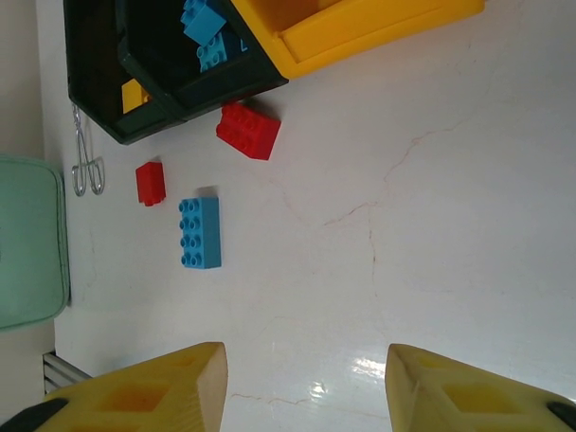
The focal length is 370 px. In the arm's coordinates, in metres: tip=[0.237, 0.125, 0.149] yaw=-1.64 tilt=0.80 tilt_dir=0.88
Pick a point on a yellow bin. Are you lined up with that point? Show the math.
Yellow bin: pixel (304, 35)
Going straight down, the gripper lands at: (470, 284)
Error right in the image ≈ -0.081 m
Error up in the image ≈ 0.139 m
Image right, in the arm's axes = (cos(yaw), sin(yaw)) = (cos(-1.64), sin(-1.64)) = (-0.069, -0.998)
Image up, in the arm's axes = (-sin(yaw), cos(yaw)) = (0.998, -0.069)
Move = error right × image right + error up × image up = -0.081 × (-0.069, -0.998) + 0.139 × (0.998, -0.069) = (0.144, 0.071) m
Goal = tip + move = (0.237, 0.125) + (0.144, 0.071) = (0.381, 0.196) m
Length of the move = √(0.144² + 0.071²) = 0.161 m
Lined up (within 0.02 m)? 0.161 ≥ 0.02, so no
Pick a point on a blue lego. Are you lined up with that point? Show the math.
Blue lego: pixel (201, 241)
Going straight down, the gripper lands at: (470, 284)
Error right in the image ≈ -0.220 m
Error up in the image ≈ 0.012 m
Image right, in the arm's axes = (cos(yaw), sin(yaw)) = (cos(-1.64), sin(-1.64)) = (-0.069, -0.998)
Image up, in the arm's axes = (-sin(yaw), cos(yaw)) = (0.998, -0.069)
Move = error right × image right + error up × image up = -0.220 × (-0.069, -0.998) + 0.012 × (0.998, -0.069) = (0.027, 0.219) m
Goal = tip + move = (0.237, 0.125) + (0.027, 0.219) = (0.264, 0.344) m
Length of the move = √(0.027² + 0.219²) = 0.221 m
Lined up (within 0.02 m)? 0.221 ≥ 0.02, so no
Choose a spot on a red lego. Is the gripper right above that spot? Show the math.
Red lego: pixel (247, 130)
Going straight down, the gripper lands at: (470, 284)
Error right in the image ≈ -0.155 m
Error up in the image ≈ 0.100 m
Image right, in the arm's axes = (cos(yaw), sin(yaw)) = (cos(-1.64), sin(-1.64)) = (-0.069, -0.998)
Image up, in the arm's axes = (-sin(yaw), cos(yaw)) = (0.998, -0.069)
Move = error right × image right + error up × image up = -0.155 × (-0.069, -0.998) + 0.100 × (0.998, -0.069) = (0.110, 0.148) m
Goal = tip + move = (0.237, 0.125) + (0.110, 0.148) = (0.347, 0.273) m
Length of the move = √(0.110² + 0.148²) = 0.184 m
Lined up (within 0.02 m)? 0.184 ≥ 0.02, so no
